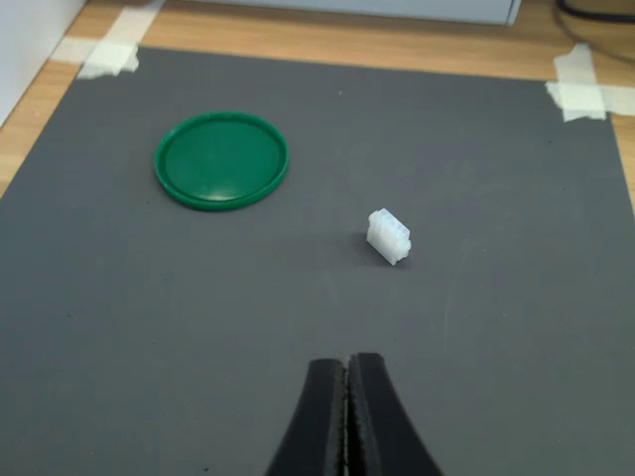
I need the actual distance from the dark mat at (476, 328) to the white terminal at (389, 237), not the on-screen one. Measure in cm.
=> 7.0 cm
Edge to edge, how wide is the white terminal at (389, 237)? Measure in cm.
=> 3.2 cm
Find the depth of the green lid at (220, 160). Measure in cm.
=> 40.3 cm
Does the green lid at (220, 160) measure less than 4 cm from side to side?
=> nope
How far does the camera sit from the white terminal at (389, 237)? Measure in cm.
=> 35.1 cm
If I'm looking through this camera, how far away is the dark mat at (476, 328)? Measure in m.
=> 0.331 m
